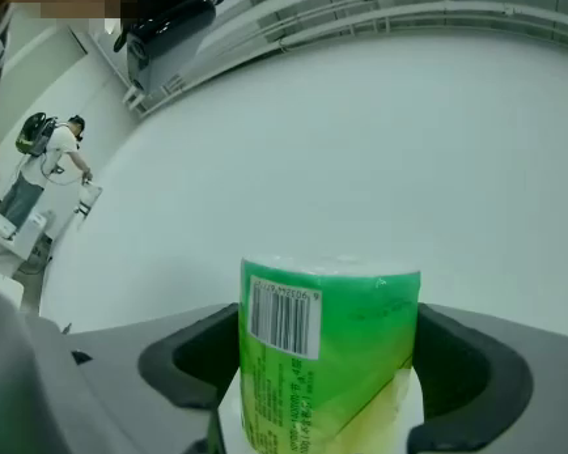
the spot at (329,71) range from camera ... 0.566 m
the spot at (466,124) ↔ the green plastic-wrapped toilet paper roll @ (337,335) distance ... 0.389 m
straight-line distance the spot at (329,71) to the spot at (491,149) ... 0.607 m
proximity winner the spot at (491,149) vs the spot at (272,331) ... the spot at (272,331)
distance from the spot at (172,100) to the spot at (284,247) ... 2.784 m
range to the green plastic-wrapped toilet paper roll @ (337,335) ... 0.072 m
